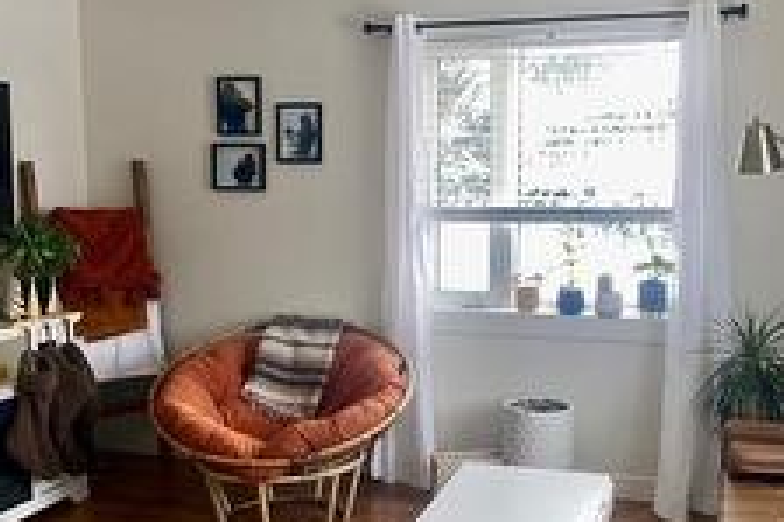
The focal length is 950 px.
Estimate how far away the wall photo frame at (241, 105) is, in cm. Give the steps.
Endpoints: (239, 73), (239, 138)
Actual size ≈ 30.9 cm
Apparent size = 138 - 73 = 65 px
Depth = focal length * actual size / apparent size = 950 * 30.9 / 65 = 451.6 cm
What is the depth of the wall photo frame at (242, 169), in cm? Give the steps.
Endpoints: (210, 167), (267, 167)
Actual size ≈ 27.7 cm
Apparent size = 267 - 210 = 57 px
Depth = focal length * actual size / apparent size = 950 * 27.7 / 57 = 461.7 cm
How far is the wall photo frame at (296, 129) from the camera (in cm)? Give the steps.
Endpoints: (299, 100), (299, 165)
Actual size ≈ 30.7 cm
Apparent size = 165 - 100 = 65 px
Depth = focal length * actual size / apparent size = 950 * 30.7 / 65 = 448.7 cm
